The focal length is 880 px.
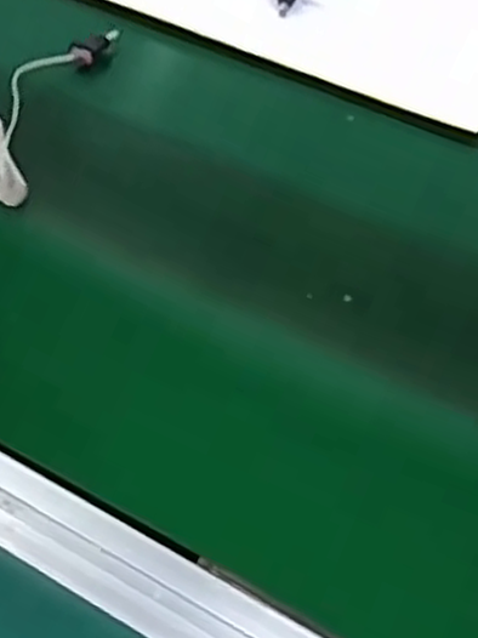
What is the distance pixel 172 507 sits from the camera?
52.1cm

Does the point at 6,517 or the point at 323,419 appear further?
the point at 323,419

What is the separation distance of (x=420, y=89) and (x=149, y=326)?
0.261 m

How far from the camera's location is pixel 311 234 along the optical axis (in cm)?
56.3

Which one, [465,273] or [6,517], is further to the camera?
[465,273]

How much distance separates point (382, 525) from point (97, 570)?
7.34 inches

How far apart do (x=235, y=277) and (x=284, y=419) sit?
9.3 cm

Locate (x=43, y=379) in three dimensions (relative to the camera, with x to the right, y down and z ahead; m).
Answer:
(-0.114, 0.035, 0.504)

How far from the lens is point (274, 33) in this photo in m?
0.679

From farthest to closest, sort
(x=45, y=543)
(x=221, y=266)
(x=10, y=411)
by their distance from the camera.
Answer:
(x=221, y=266) > (x=10, y=411) > (x=45, y=543)

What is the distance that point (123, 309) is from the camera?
52.5 centimetres

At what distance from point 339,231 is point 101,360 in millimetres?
173

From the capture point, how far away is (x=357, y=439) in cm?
53.7

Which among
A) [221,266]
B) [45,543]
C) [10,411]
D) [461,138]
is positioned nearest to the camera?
[45,543]

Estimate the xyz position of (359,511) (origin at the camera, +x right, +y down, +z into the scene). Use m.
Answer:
(0.072, 0.116, 0.526)

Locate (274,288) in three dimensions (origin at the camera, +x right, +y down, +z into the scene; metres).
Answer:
(0.022, -0.019, 0.550)

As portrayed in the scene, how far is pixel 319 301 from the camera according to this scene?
1.797 feet

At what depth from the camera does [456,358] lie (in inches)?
21.09

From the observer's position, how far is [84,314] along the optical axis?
1.690ft

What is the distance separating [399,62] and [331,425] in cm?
27.3

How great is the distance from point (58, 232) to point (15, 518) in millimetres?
189

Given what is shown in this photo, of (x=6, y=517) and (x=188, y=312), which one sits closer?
(x=6, y=517)

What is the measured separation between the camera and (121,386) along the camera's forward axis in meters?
0.521
